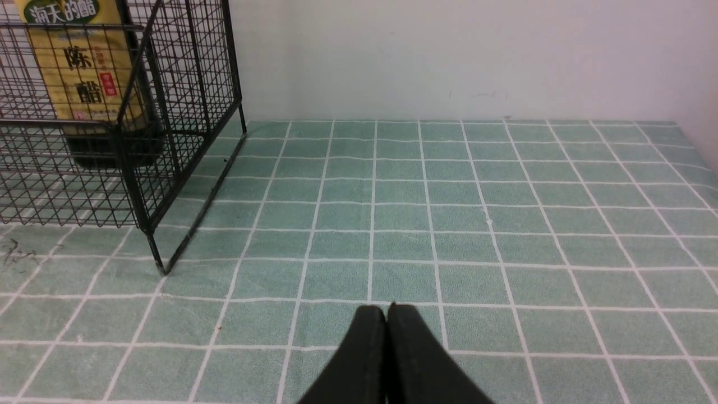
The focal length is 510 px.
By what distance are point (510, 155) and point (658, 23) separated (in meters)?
0.202

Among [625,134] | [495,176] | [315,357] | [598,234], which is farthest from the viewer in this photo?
[625,134]

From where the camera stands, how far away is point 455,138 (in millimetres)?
539

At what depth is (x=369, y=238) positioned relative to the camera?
400 millimetres

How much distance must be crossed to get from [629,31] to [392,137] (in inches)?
10.31

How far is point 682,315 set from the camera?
0.332m

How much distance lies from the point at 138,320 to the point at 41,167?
25.4 centimetres

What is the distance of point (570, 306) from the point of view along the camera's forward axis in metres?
0.339

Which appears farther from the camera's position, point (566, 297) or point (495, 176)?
point (495, 176)

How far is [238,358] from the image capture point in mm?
307

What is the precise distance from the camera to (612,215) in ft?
1.383

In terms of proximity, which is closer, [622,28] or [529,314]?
[529,314]

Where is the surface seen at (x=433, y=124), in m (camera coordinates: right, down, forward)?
(0.072, -0.097, 0.568)

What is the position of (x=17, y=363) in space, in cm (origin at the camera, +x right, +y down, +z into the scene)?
(-21.2, 9.2, 30.5)

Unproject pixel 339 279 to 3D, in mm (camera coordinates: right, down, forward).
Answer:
(-21, 49, 361)

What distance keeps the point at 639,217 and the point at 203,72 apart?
1.328 feet

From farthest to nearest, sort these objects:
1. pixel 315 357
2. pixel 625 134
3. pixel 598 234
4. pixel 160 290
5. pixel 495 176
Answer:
pixel 625 134 → pixel 495 176 → pixel 598 234 → pixel 160 290 → pixel 315 357

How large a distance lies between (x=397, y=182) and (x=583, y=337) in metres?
0.211

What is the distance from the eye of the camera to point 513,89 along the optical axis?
558 millimetres

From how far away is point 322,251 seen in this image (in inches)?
15.27

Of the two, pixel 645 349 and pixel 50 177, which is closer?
pixel 645 349

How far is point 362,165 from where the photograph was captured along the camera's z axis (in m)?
0.494

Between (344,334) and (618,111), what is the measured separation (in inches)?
16.93
